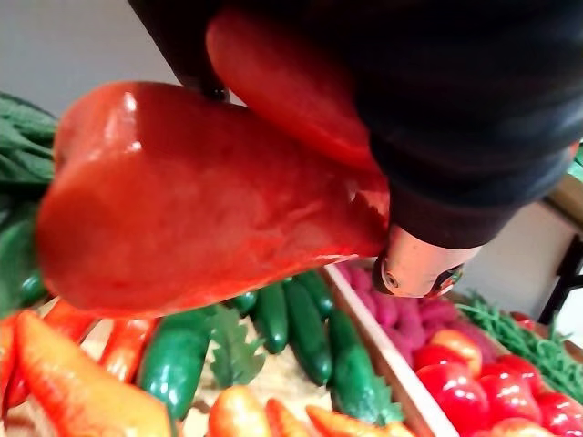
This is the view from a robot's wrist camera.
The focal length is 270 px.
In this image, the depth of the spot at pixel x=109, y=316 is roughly 8 cm.
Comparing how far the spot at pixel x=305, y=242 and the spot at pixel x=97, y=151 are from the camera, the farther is the spot at pixel x=305, y=242.
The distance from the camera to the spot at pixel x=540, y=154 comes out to 5 cm.
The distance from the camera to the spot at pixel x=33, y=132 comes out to 23 cm.
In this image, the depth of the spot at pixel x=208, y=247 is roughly 8 cm.
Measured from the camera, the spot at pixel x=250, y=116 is 8 cm away.
